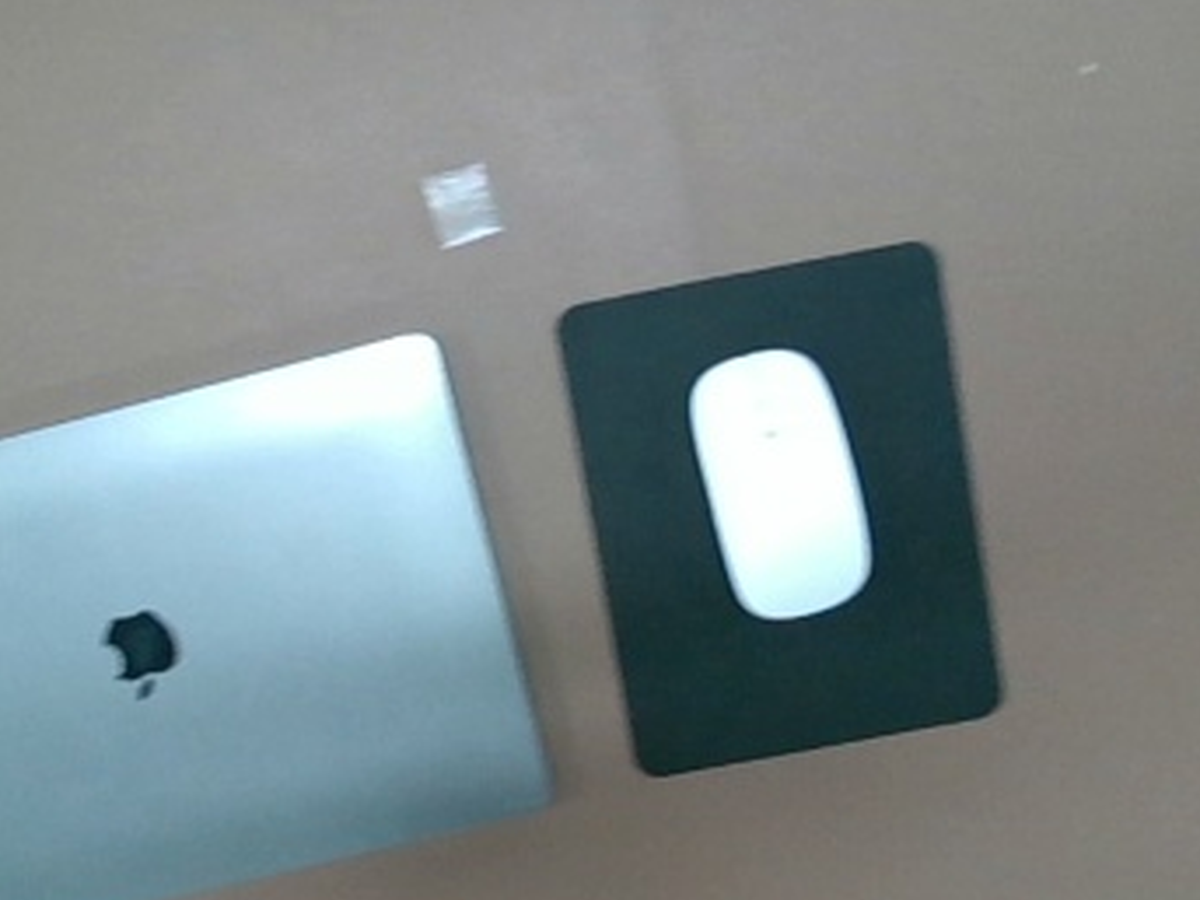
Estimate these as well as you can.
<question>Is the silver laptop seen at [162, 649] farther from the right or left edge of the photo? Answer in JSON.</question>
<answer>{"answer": "right"}</answer>
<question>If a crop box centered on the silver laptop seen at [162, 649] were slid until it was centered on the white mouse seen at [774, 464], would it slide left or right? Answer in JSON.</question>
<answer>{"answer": "right"}</answer>
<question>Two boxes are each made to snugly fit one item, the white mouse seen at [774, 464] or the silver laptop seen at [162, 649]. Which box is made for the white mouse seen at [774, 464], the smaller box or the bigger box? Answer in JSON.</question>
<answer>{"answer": "the smaller box"}</answer>
